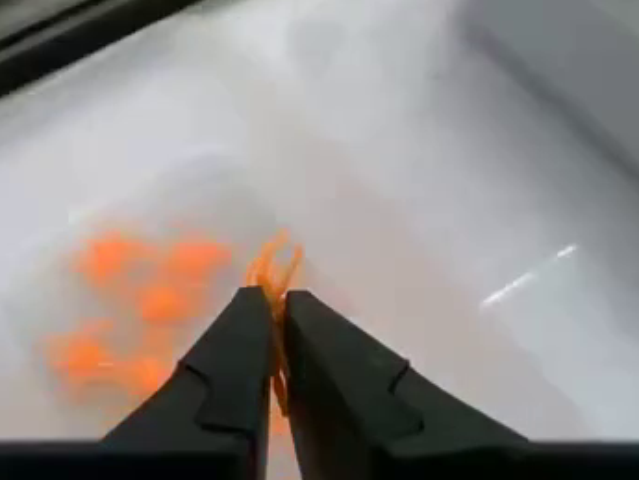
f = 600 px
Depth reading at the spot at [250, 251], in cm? 23.7 centimeters
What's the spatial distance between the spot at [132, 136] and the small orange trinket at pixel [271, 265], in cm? 8.7 centimeters
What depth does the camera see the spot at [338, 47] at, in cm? 28.5 centimeters
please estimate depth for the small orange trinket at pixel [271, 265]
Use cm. 23.3 centimeters
